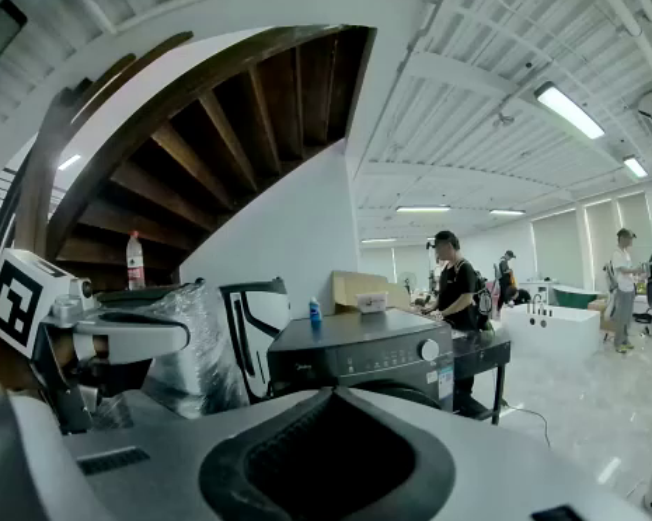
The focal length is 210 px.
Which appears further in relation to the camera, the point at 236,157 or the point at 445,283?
the point at 445,283

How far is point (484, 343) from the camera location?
1.046 m

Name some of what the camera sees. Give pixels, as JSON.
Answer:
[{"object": "washing machine", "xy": [358, 332]}]

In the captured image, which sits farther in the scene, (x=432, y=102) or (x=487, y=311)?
(x=432, y=102)

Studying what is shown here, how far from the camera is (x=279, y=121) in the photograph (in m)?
1.460

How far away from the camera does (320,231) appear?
79.82 inches

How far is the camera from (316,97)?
4.638 feet

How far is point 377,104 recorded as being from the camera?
148.8cm

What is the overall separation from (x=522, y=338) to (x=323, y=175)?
11.501ft

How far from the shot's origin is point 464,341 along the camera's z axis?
1.173 m

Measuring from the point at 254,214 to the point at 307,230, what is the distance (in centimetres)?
52.5

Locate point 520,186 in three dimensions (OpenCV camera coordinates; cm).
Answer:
(380.6, -157.2, 321.0)

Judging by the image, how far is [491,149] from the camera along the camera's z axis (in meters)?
2.326

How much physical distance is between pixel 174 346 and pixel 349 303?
123.8cm

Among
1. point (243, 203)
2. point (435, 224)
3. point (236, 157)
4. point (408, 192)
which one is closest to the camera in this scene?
point (236, 157)

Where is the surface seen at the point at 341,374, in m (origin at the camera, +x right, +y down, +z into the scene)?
(0.043, 0.327, 0.552)

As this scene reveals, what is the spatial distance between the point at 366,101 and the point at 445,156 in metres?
1.816

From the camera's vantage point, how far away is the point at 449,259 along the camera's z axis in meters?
1.682
